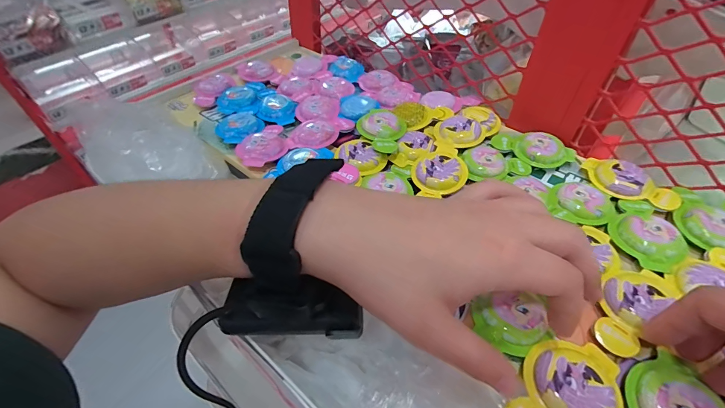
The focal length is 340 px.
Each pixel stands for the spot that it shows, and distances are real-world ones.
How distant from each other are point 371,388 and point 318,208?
4.67 inches

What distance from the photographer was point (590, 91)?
273 millimetres

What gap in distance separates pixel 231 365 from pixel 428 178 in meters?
0.503

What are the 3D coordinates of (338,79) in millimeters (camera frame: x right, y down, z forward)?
(-27, -141, 386)

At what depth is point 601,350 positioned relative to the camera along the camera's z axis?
18.3 centimetres

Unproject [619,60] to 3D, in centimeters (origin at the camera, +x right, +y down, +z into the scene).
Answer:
(18.9, -10.6, 25.0)

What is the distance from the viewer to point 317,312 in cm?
17.0

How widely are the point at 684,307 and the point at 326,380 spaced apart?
0.184m

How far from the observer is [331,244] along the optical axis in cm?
14.9

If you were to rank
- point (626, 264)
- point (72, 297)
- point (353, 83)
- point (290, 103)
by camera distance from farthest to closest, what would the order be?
point (353, 83), point (290, 103), point (626, 264), point (72, 297)

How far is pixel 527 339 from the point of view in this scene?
0.183 meters

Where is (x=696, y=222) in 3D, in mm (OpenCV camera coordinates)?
(232, 13, 237)

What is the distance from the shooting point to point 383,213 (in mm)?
156

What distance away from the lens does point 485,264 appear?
139 millimetres

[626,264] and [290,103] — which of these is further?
[290,103]

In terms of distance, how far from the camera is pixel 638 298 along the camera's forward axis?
195 mm

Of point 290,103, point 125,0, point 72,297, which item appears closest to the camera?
point 72,297

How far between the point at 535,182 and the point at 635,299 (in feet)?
0.336

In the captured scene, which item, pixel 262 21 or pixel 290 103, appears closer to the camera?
pixel 290 103

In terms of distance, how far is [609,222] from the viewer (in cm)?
24.6

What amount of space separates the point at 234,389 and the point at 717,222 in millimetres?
628

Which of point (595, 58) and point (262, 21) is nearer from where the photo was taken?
point (595, 58)

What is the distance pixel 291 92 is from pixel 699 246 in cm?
37.0
